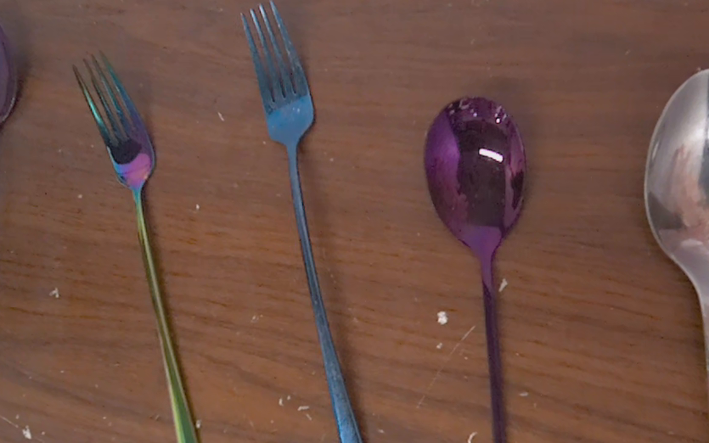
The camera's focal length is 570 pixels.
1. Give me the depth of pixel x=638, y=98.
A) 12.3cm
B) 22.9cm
B
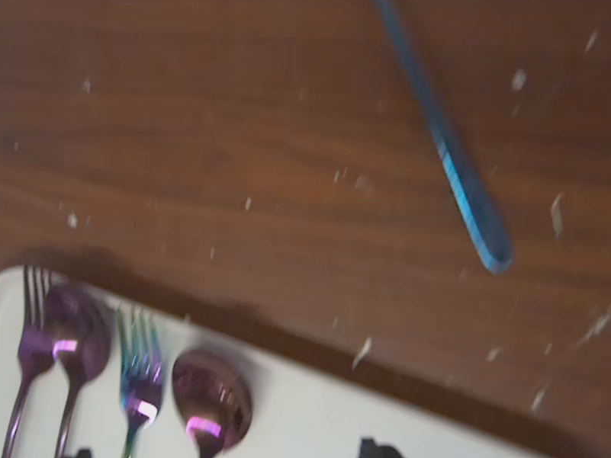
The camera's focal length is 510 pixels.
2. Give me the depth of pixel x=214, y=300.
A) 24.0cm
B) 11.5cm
A
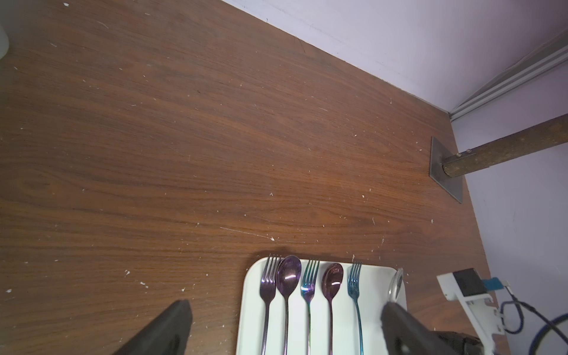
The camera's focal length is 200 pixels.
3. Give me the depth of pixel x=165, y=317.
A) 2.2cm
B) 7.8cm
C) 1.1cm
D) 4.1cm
B
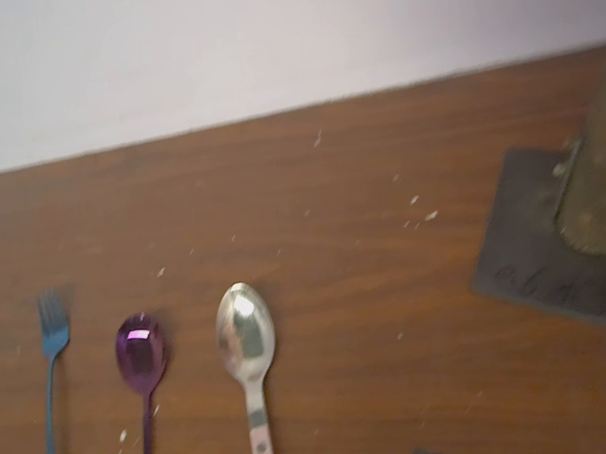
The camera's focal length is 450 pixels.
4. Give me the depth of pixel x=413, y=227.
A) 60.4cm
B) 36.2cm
B
